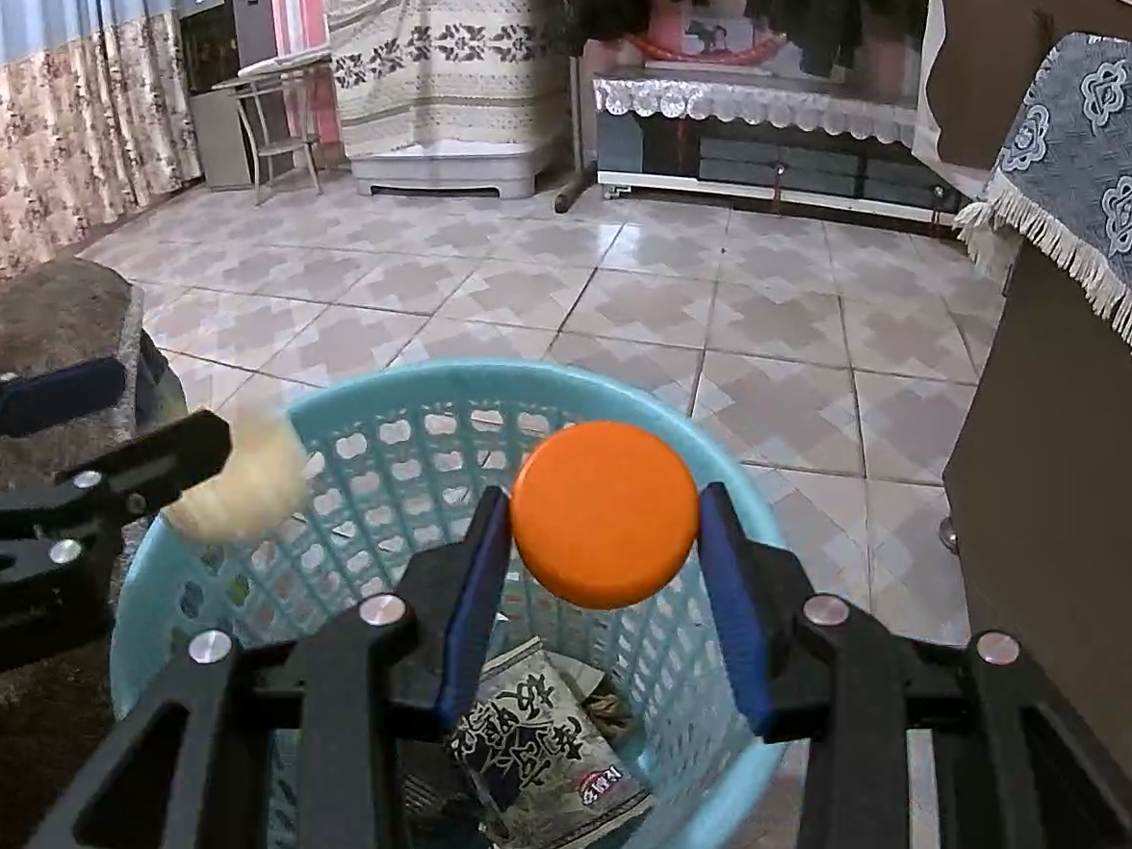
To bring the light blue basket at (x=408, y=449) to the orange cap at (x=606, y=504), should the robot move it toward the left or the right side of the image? Right
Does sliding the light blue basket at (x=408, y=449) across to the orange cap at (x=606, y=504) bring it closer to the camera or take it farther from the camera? Closer
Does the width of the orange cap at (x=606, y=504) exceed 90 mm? No
